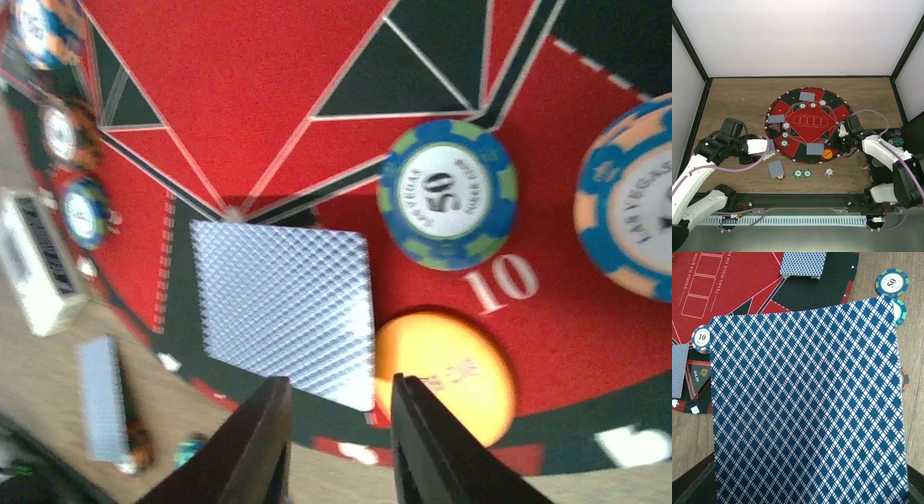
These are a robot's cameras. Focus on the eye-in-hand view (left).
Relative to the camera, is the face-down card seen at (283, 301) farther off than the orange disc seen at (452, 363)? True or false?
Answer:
True.
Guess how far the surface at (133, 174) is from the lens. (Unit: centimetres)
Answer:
21.7 centimetres.
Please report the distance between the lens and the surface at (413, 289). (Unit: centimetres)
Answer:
13.6 centimetres.
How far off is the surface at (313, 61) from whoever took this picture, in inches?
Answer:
5.5 inches.
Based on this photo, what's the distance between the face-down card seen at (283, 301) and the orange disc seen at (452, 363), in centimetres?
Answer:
6.2 centimetres.
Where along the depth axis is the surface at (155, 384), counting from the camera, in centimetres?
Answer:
25.8 centimetres.
